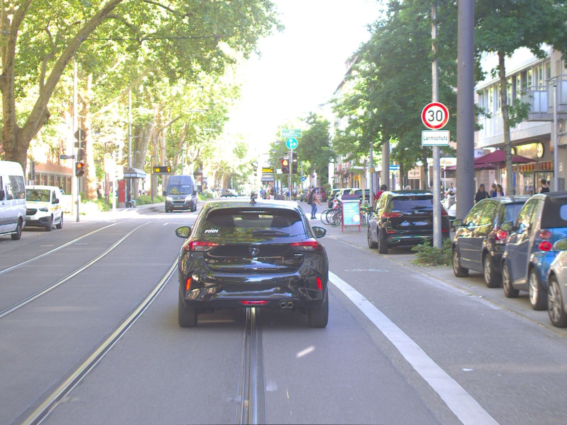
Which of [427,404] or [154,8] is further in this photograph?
[154,8]

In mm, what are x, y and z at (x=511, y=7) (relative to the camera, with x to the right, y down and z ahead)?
(5077, -4539, 27025)

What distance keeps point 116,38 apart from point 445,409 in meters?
55.2

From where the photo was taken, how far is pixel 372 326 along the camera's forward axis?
14106 millimetres

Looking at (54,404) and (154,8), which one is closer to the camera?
(54,404)

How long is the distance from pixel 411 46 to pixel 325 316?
108ft

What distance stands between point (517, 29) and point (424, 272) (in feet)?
18.8

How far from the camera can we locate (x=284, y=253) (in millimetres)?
12848

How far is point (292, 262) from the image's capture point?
12896 millimetres

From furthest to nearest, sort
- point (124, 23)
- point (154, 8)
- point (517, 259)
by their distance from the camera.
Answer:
point (124, 23) → point (154, 8) → point (517, 259)

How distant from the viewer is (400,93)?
4521 centimetres

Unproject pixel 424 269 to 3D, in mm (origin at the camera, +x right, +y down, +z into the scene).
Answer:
(2870, 1150, 24814)

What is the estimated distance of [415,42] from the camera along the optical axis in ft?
148

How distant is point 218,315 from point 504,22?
14657 mm

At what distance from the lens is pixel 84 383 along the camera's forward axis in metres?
10.0

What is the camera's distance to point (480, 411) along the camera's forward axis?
875 centimetres

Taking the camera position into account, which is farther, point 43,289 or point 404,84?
point 404,84

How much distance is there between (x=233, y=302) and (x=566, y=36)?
1481 cm

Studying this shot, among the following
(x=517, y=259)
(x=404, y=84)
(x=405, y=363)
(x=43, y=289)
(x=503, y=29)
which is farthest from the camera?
(x=404, y=84)

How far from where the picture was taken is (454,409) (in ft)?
28.9

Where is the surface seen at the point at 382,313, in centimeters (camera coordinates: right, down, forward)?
(127, 129, 1558)

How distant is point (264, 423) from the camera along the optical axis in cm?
812

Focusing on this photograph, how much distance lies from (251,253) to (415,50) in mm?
33347
